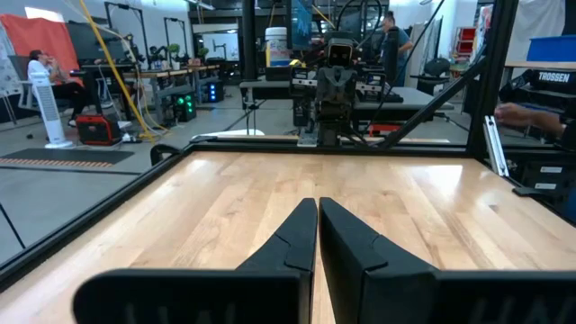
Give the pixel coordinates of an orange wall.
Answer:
[13, 36]

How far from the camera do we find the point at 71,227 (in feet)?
1.37

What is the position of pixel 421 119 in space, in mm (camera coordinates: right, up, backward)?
(319, 112, -705)

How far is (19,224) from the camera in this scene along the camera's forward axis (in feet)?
6.73

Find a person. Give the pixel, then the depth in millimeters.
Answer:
(40, 72), 3568 millimeters

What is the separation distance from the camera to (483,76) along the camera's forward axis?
2.148ft

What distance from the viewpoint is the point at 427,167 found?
65.8 cm

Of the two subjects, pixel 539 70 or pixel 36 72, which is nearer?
pixel 539 70

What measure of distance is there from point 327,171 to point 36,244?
0.50 meters

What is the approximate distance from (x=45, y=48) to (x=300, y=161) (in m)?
4.75

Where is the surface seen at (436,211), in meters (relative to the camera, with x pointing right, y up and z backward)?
(0.240, -0.075, -0.475)

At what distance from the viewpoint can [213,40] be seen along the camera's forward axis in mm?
4927

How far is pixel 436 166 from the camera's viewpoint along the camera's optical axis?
2.177 ft

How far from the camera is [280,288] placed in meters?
0.04

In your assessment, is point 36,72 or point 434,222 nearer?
point 434,222

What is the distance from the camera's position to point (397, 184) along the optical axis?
57.4 cm

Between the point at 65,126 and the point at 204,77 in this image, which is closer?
the point at 65,126

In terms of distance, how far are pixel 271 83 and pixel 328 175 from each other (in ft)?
2.04

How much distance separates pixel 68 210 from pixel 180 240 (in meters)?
2.43
